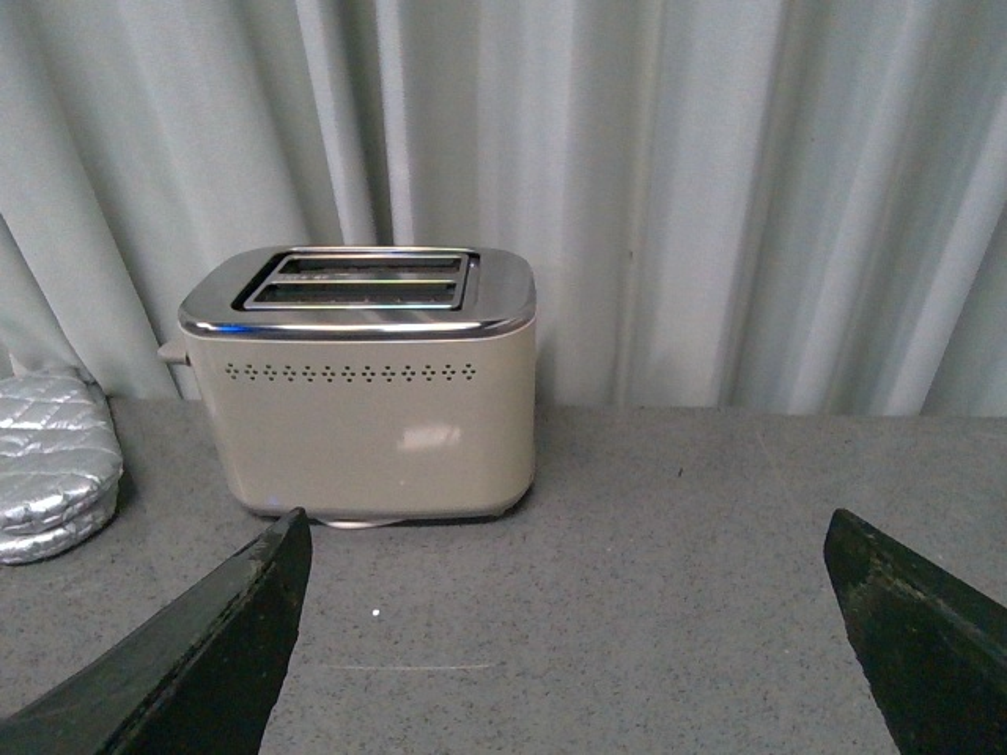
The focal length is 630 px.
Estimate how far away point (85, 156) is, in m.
0.559
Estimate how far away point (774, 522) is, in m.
0.500
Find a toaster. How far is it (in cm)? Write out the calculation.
Pixel: (370, 386)
Endpoints: (198, 385), (533, 388)
Apparent size = sqrt((533 - 198)^2 + (388 - 385)^2) = 335 px
Physical size: about 23.3 cm
Distance from the camera = focal length * physical size / apparent size = 630 * 23.3 / 335 = 43.8 cm
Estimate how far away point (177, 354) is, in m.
0.445
